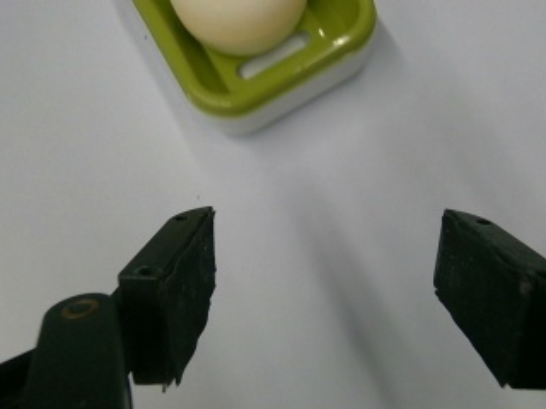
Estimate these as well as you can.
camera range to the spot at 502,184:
0.173 metres
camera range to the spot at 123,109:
0.203 metres
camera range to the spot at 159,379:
0.070 metres
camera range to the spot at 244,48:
0.172 metres
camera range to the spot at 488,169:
0.175 metres
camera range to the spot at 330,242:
0.177 metres
